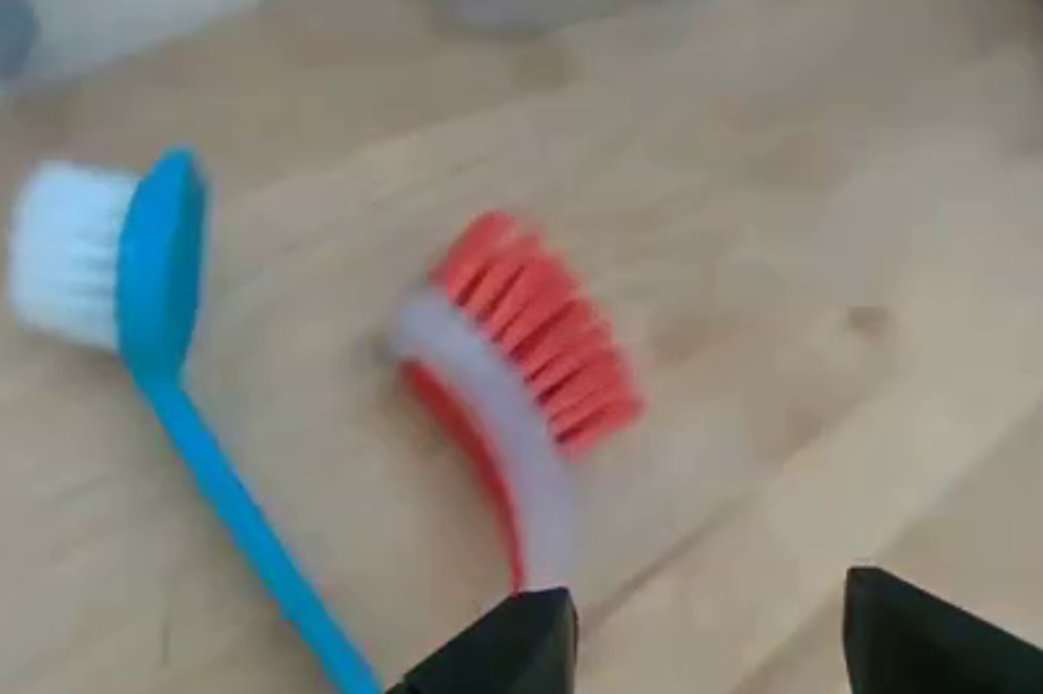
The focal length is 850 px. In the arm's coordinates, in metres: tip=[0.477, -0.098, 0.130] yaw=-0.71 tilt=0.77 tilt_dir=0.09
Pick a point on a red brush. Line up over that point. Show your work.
Red brush: at (517, 365)
Spot straight below the gripper: (377, 600)
Error right in the picture ≈ 0.028 m
Error up in the picture ≈ 0.062 m
Picture right, in the arm's axes = (cos(yaw), sin(yaw)) = (cos(-0.71), sin(-0.71)) = (0.758, -0.652)
Picture up, in the arm's axes = (-sin(yaw), cos(yaw)) = (0.652, 0.758)
Move = error right * picture right + error up * picture up = 0.028 * (0.758, -0.652) + 0.062 * (0.652, 0.758) = (0.062, 0.029) m
Goal = tip + move = (0.477, -0.098) + (0.062, 0.029) = (0.539, -0.069) m
Length of the move = sqrt(0.062^2 + 0.029^2) = 0.068 m
Lined up to begin with (within 0.02 m)? 0.068 >= 0.02, so no
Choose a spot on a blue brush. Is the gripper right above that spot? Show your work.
Blue brush: at (174, 341)
Spot straight below the gripper: (377, 600)
Error right in the picture ≈ -0.053 m
Error up in the picture ≈ 0.056 m
Picture right, in the arm's axes = (cos(yaw), sin(yaw)) = (cos(-0.71), sin(-0.71)) = (0.758, -0.652)
Picture up, in the arm's axes = (-sin(yaw), cos(yaw)) = (0.652, 0.758)
Move = error right * picture right + error up * picture up = -0.053 * (0.758, -0.652) + 0.056 * (0.652, 0.758) = (-0.004, 0.077) m
Goal = tip + move = (0.477, -0.098) + (-0.004, 0.077) = (0.473, -0.021) m
Length of the move = sqrt((-0.004)^2 + 0.077^2) = 0.077 m
Lined up (within 0.02 m)? 0.077 >= 0.02, so no
